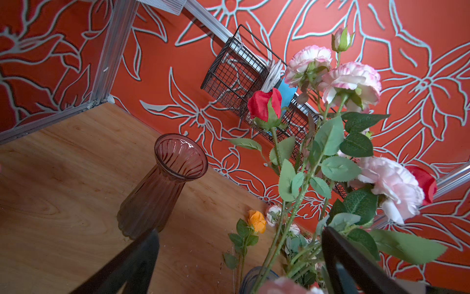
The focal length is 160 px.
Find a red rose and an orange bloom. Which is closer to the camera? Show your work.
Red rose: at (258, 101), depth ≈ 25.0 cm
Orange bloom: at (257, 221), depth ≈ 55.0 cm
Comparison: 25.0 < 55.0
Answer: red rose
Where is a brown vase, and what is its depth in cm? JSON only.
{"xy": [147, 206], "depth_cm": 30.3}
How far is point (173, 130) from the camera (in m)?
0.626
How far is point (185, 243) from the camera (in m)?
0.403
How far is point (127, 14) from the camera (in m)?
0.455
